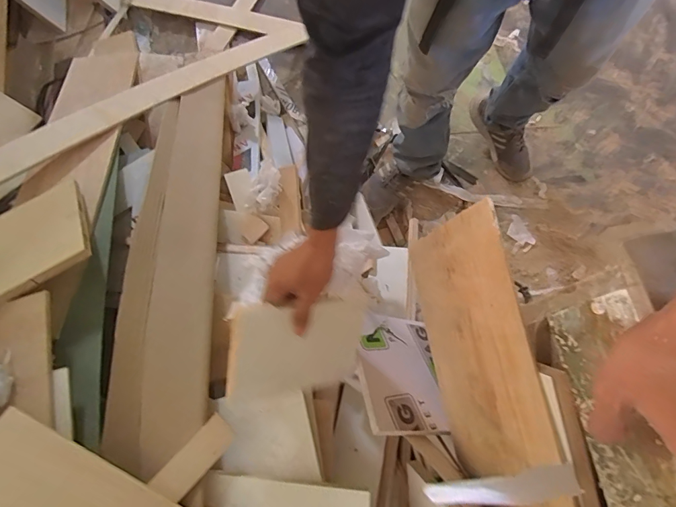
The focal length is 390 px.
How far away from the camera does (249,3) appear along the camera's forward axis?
135.9cm

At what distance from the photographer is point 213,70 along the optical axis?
3.605ft

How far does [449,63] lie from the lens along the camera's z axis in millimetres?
685

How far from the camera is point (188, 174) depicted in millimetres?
839

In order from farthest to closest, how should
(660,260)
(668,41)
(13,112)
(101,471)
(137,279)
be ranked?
1. (668,41)
2. (13,112)
3. (137,279)
4. (101,471)
5. (660,260)

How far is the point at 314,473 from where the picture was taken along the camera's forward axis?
1.866ft

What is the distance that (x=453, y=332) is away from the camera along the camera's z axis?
0.548m

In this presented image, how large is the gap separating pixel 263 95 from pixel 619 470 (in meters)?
1.239

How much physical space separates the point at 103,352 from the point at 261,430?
0.961ft

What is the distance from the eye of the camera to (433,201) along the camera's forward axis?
3.848ft

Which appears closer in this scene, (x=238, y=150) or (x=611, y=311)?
(x=611, y=311)

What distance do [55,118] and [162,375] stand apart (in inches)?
27.32

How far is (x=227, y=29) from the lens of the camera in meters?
1.315

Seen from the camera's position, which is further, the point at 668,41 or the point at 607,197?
the point at 668,41

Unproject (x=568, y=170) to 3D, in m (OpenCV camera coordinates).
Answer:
(0.697, -0.251, 1.191)

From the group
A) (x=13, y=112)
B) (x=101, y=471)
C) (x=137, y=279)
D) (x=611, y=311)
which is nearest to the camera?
(x=611, y=311)

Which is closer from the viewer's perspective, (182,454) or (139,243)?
(182,454)

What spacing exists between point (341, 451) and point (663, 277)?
0.543m

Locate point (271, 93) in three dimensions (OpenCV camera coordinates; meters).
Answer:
(-0.221, -0.528, 1.275)

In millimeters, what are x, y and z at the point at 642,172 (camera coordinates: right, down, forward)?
(918, -244, 1193)

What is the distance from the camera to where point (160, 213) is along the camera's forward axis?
75.3cm

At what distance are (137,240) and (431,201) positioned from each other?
80.4cm

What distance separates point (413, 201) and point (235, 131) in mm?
551
